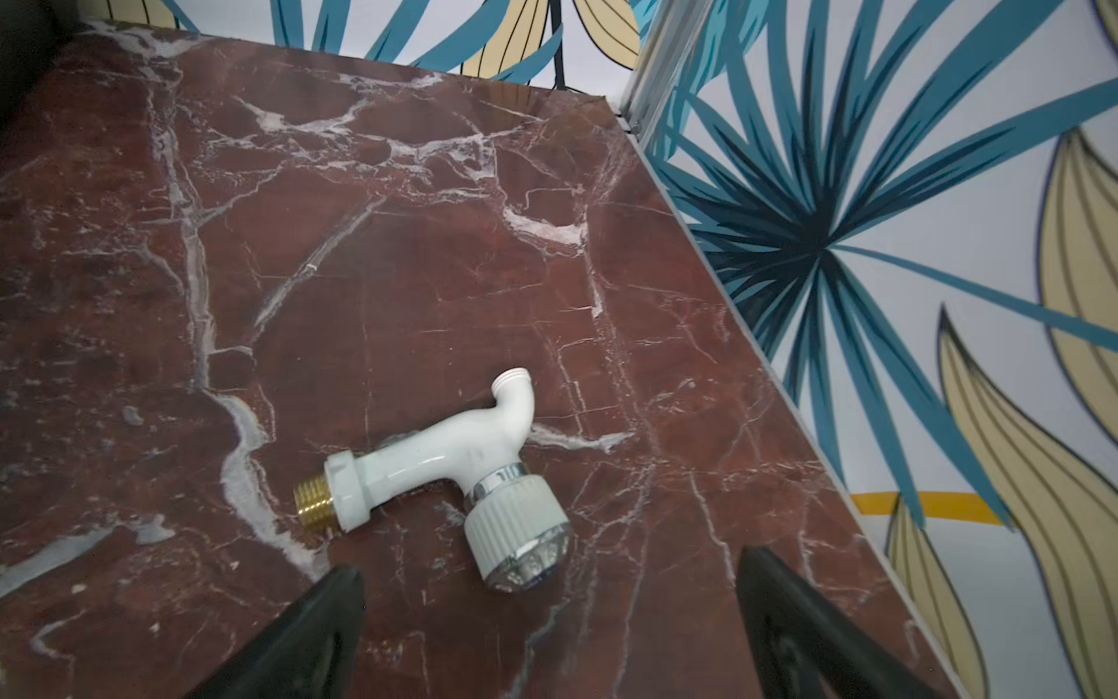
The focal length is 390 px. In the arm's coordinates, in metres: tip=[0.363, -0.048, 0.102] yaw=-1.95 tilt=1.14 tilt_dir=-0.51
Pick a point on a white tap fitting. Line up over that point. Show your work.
White tap fitting: pixel (467, 449)
Going straight down, the gripper lands at: (496, 609)
Offset right in the picture ≈ -0.021 m
Offset up in the picture ≈ 0.051 m
Picture right, in the arm's axes = (cos(yaw), sin(yaw)) = (cos(-1.95), sin(-1.95)) = (-0.370, -0.929)
Picture up, in the arm's axes = (-sin(yaw), cos(yaw)) = (0.929, -0.370)
Move = offset right × picture right + offset up × picture up = -0.021 × (-0.370, -0.929) + 0.051 × (0.929, -0.370) = (0.055, 0.001) m
Goal = tip + move = (0.363, -0.048) + (0.055, 0.001) = (0.418, -0.047) m
Distance to move = √(0.055² + 0.001²) = 0.055 m
Lined up to begin with (within 0.02 m)? 0.055 ≥ 0.02, so no
